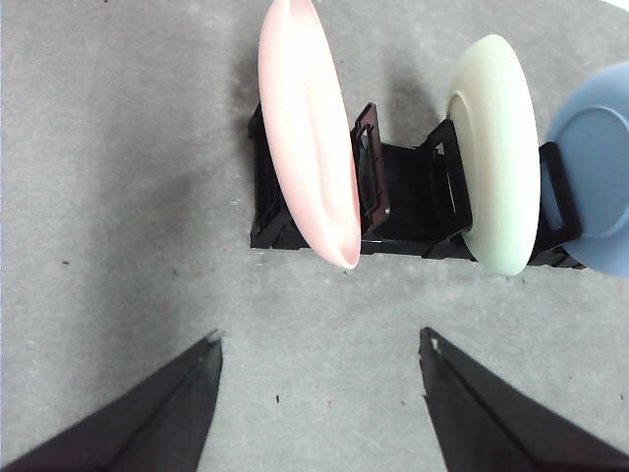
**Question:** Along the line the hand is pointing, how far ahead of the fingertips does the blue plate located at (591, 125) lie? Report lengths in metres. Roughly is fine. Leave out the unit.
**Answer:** 0.31

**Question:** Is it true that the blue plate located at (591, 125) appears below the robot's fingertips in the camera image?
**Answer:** no

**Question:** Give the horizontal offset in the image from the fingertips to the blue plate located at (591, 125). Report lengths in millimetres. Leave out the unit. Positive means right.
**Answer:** +243

